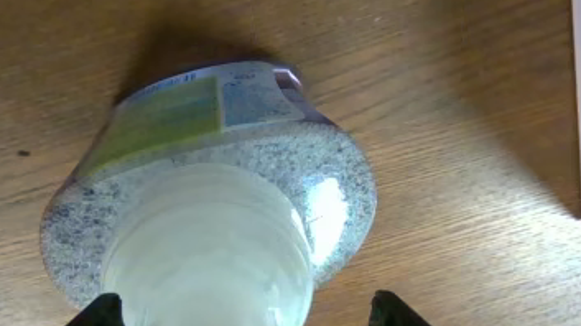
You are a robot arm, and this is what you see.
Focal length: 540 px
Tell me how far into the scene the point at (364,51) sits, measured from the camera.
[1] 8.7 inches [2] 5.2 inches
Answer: 1
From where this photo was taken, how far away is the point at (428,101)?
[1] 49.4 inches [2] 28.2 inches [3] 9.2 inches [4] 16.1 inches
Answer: 3
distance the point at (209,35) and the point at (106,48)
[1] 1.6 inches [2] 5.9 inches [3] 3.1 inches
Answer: 1
